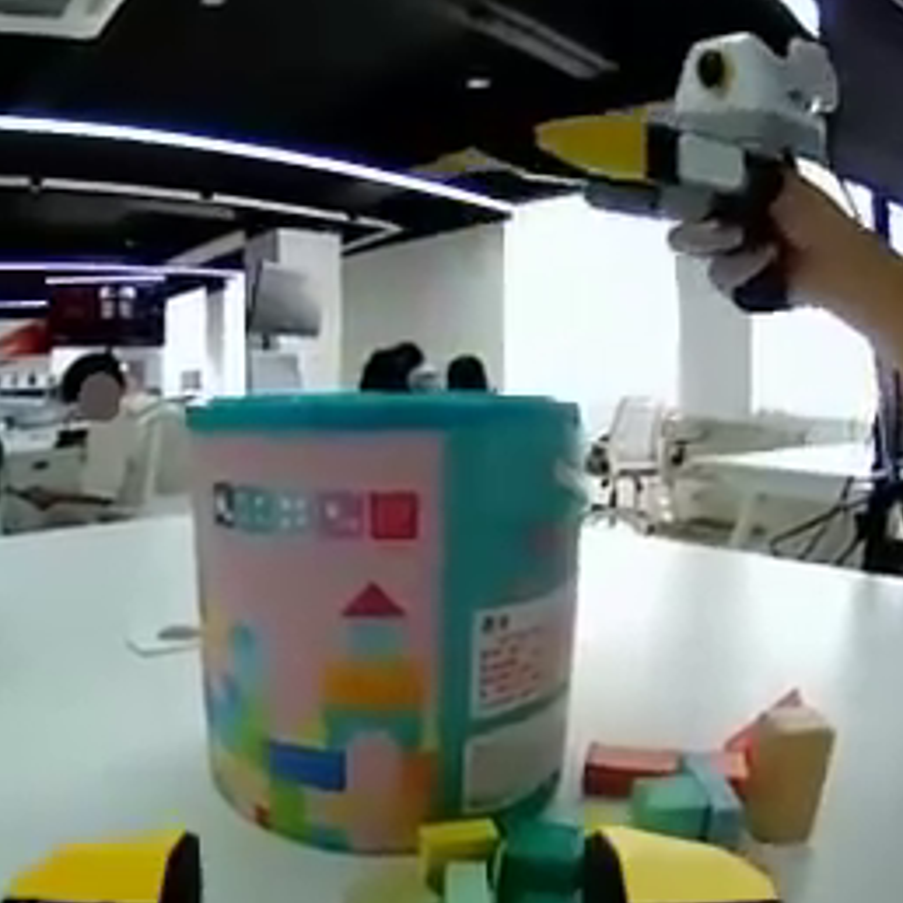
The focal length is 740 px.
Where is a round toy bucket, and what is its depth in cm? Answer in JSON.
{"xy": [383, 540], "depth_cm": 28.8}
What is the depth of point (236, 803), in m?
0.348
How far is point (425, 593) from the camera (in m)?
0.292
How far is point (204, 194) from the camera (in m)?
5.531
